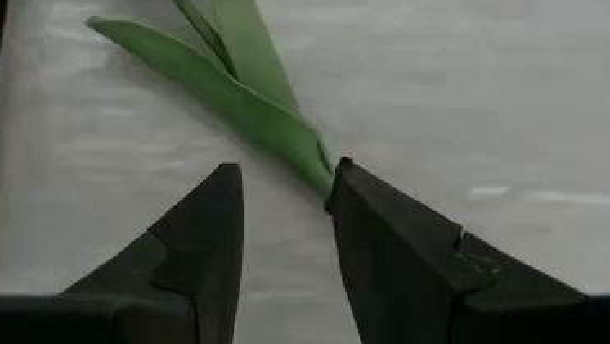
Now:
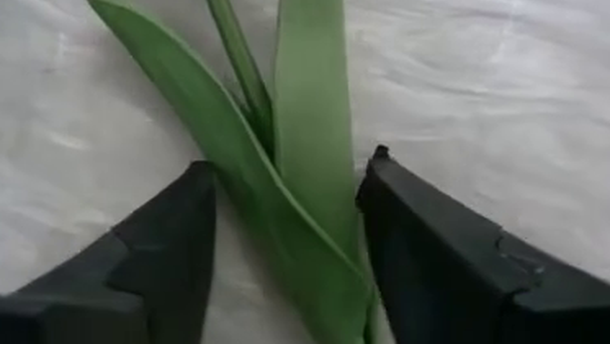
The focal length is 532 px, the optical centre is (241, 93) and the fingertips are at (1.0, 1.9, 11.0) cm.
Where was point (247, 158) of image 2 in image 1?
[226, 85]
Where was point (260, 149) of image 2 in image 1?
[229, 76]
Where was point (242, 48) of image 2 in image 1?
[205, 18]
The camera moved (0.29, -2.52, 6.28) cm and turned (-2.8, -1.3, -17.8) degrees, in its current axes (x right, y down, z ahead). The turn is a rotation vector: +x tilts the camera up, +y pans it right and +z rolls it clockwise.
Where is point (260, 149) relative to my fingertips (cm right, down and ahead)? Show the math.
Same point in image 1: (229, 76)
Lens distortion: small
Corrected for the turn = (229, 76) rotated by (2.8, 1.3, 17.8) degrees = (251, 49)
Parallax in y = 49 - 149 = -100 px
Pixels from centre = 49 - 93 = -44 px
Depth = (focal length × move down - pixels from centre × move ahead) / parallax = (532 × (-2.52) - (-44) × 6.28) / (-100) = (-1340.64 - (-276.32)) / (-100) = -1064.32 / (-100) = 10.6 cm
Right of the camera = (x - centre x) × depth / focal length = (260 - 241) × 10.6 / 532 = 0.4 cm
Down from the camera = (y - centre y) × depth / focal length = (149 - 93) × 10.6 / 532 = 1.1 cm
From the fingertips = (right, down, depth) - fingertips = (0.4, 1.1, 10.6) - (1.0, 1.9, 11.0) = (-0.6, -0.8, -0.4) cm
If I closed now, would that point be between the fingertips? yes
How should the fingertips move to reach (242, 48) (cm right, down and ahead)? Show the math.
Same point in image 1: (205, 18)
Lens distortion: small
Corrected for the turn = (205, 18) rotated by (2.8, 1.3, 17.8) degrees = (246, -14)
Parallax in y = -14 - 48 = -62 px
Pixels from centre = -14 - 93 = -107 px
Depth = (focal length × move down - pixels from centre × move ahead) / parallax = (532 × (-2.52) - (-107) × 6.28) / (-62) = (-1340.64 - (-671.96)) / (-62) = -668.68 / (-62) = 10.8 cm
Right of the camera = (x - centre x) × depth / focal length = (242 - 241) × 10.8 / 532 = 0.0 cm
Down from the camera = (y - centre y) × depth / focal length = (48 - 93) × 10.8 / 532 = -0.9 cm
From the fingertips = (right, down, depth) - fingertips = (0.0, -0.9, 10.8) - (1.0, 1.9, 11.0) = (-1.0, -2.8, -0.2) cm
If I closed now, would that point be between the fingertips? no
